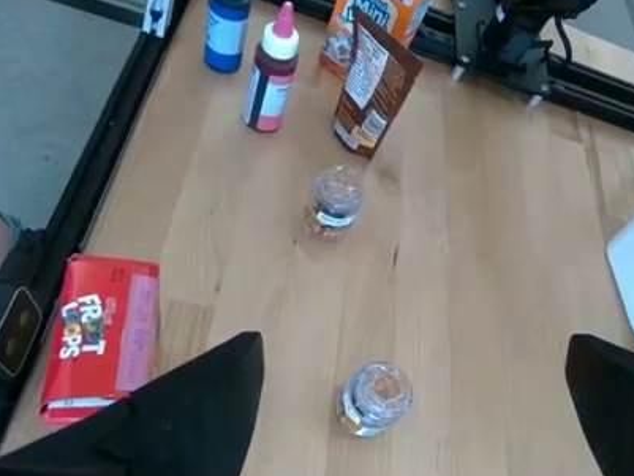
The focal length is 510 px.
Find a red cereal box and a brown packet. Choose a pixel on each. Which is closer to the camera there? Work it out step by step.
Red cereal box: pixel (106, 320), depth ≈ 22.2 cm
Brown packet: pixel (386, 67), depth ≈ 42.0 cm
Compare the depths: 22.2 < 42.0
Closer: red cereal box
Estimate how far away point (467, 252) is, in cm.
48.0
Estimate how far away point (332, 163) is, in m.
0.477
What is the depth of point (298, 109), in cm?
49.6
